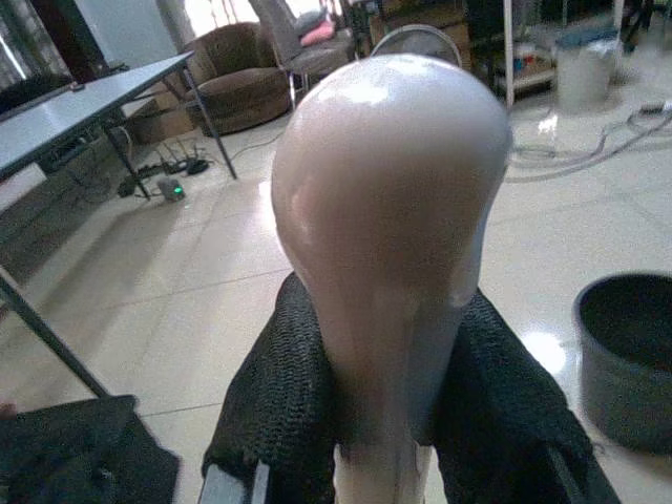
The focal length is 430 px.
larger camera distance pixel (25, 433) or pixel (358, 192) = Pixel (25, 433).
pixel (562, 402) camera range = 67 mm.
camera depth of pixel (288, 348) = 65 mm.
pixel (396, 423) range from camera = 68 mm.
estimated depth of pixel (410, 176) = 67 mm.
